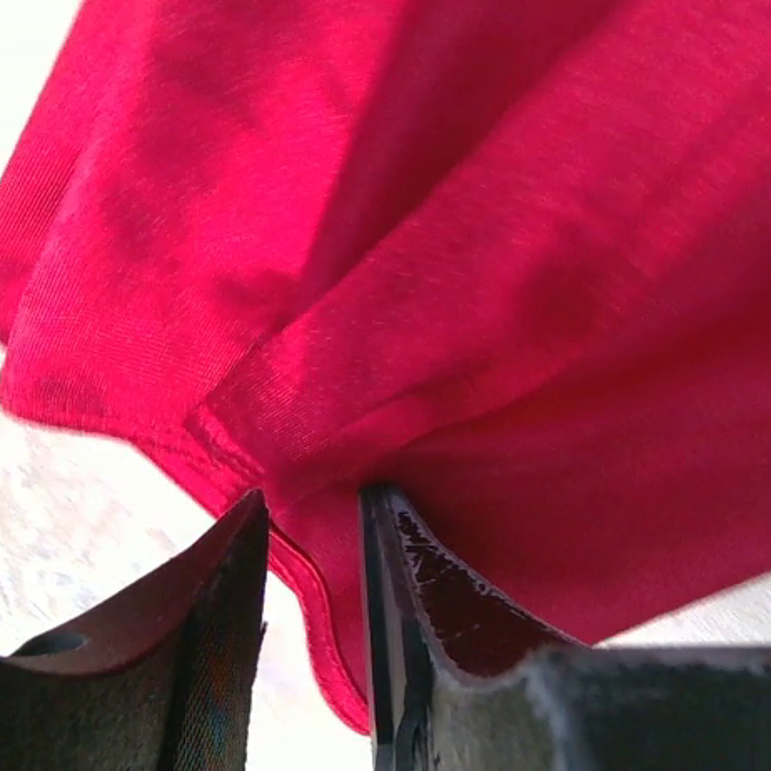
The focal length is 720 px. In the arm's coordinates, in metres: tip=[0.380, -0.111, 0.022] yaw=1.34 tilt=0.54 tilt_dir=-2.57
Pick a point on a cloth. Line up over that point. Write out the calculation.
Cloth: at (566, 246)
Where the gripper would land: (332, 489)
Gap right in the picture: about 0.040 m
Gap up in the picture: about 0.056 m
Picture right, in the arm's axes = (cos(yaw), sin(yaw)) = (cos(1.34), sin(1.34)) = (0.229, 0.973)
Picture up, in the arm's axes = (-sin(yaw), cos(yaw)) = (-0.973, 0.229)
Move = gap right * picture right + gap up * picture up = 0.040 * (0.229, 0.973) + 0.056 * (-0.973, 0.229) = (-0.045, 0.052) m
New position = tip + move = (0.380, -0.111) + (-0.045, 0.052) = (0.335, -0.059) m
Distance to move = sqrt((-0.045)^2 + 0.052^2) = 0.069 m
Lined up to begin with (within 0.02 m)? 0.069 >= 0.02, so no
